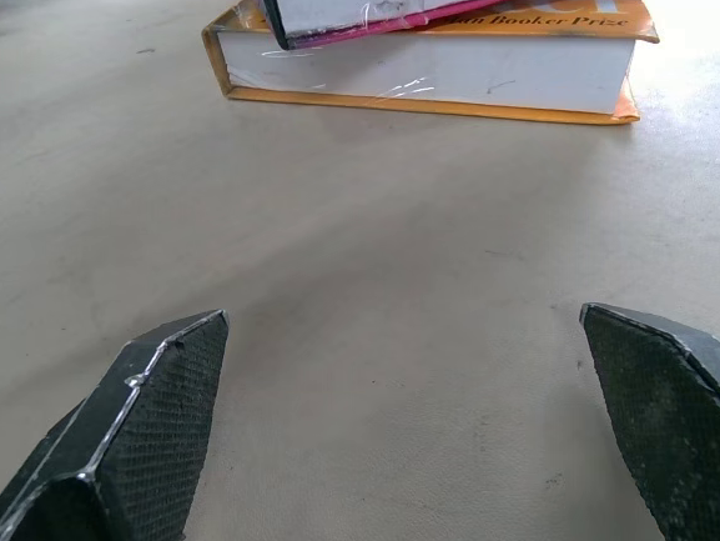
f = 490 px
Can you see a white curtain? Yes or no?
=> no
